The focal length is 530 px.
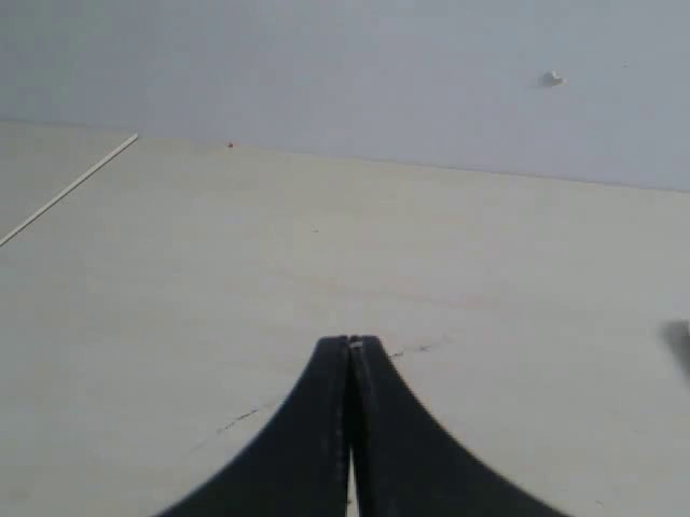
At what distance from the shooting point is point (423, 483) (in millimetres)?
65

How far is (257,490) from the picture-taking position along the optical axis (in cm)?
6.3

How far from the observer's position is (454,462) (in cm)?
7.1

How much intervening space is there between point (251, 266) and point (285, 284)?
0.134 feet

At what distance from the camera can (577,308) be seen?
447mm

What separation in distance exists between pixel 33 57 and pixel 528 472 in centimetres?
71.5

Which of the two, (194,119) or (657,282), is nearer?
(657,282)

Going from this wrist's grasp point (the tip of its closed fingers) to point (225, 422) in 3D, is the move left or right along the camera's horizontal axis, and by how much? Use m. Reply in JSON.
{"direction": "left", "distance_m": 0.074}

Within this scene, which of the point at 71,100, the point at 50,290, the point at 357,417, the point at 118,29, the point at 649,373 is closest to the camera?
the point at 357,417

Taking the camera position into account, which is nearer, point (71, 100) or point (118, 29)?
point (118, 29)

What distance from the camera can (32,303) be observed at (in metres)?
0.417

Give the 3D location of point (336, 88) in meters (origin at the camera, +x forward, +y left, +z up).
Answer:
(0.651, 0.007, 0.179)

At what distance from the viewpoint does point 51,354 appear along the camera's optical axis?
0.371 meters

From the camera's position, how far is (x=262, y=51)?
2.086 ft

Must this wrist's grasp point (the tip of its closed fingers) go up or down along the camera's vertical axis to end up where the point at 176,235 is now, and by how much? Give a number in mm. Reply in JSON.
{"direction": "up", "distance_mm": 31}

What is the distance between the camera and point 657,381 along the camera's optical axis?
37.9 centimetres

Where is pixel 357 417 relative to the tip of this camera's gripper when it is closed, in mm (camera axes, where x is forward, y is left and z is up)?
(-25, -1, -1)

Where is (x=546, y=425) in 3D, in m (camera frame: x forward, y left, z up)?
(0.340, -0.129, -0.122)

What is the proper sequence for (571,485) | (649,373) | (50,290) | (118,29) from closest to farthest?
(571,485)
(649,373)
(50,290)
(118,29)

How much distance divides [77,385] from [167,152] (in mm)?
387

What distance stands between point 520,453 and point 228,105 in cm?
52.9

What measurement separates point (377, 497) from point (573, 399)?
34.2cm

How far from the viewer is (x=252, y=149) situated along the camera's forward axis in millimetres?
702

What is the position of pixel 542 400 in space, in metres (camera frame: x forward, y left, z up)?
(0.358, -0.134, -0.111)

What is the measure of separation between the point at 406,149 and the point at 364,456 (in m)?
0.621

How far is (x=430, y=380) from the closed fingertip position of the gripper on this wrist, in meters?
0.264

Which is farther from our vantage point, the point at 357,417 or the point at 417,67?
the point at 417,67
